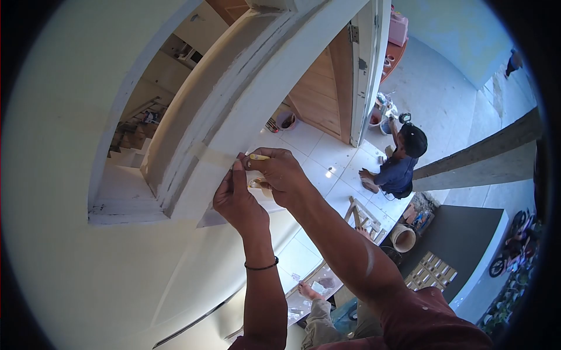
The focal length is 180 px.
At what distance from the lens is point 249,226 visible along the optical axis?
0.929ft

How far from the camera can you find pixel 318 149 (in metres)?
2.396

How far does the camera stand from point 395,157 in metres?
1.027

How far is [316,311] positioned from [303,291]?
286 mm

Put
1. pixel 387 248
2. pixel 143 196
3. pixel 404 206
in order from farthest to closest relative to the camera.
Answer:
pixel 387 248 → pixel 404 206 → pixel 143 196

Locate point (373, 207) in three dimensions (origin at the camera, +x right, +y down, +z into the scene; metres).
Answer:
(1.272, 0.347, 2.043)

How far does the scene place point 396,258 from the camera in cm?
199.5

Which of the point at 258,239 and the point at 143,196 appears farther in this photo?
the point at 258,239

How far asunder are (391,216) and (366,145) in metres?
1.024

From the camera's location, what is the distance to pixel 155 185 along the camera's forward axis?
0.237 meters

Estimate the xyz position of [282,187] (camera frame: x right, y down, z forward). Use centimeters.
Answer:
(1.2, 1.1, 27.8)

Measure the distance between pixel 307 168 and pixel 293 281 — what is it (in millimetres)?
1704

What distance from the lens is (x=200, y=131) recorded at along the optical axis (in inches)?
8.74

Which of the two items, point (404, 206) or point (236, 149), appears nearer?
point (236, 149)

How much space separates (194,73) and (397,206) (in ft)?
8.326

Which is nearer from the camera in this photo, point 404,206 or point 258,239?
point 258,239

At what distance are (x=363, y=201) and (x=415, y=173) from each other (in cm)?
77.1

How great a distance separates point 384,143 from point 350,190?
890mm

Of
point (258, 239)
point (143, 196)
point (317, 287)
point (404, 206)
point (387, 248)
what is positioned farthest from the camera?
point (387, 248)

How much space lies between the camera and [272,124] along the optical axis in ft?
8.558

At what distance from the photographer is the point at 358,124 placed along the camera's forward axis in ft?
4.825

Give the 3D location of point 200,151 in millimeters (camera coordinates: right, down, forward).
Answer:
(-103, -39, 233)

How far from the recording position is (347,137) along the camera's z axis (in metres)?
1.982
